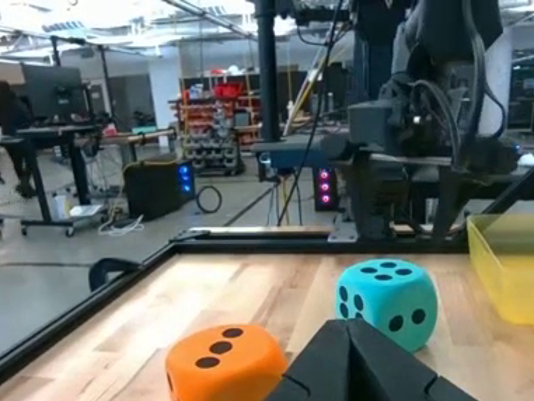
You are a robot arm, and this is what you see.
To swap the places of the orange-red die seen at (224, 363) and the teal die seen at (387, 296), which way in the image must the teal die seen at (387, 296) move, left or right?
left

Approaching the orange-red die seen at (224, 363) to sweep it over to the teal die seen at (387, 296): come at it from the right or left, in camera terms?
left

Ranking the objects by how close they appear to the image's bottom edge, closest first, does the teal die seen at (387, 296) rank above the orange-red die seen at (224, 363)?
no

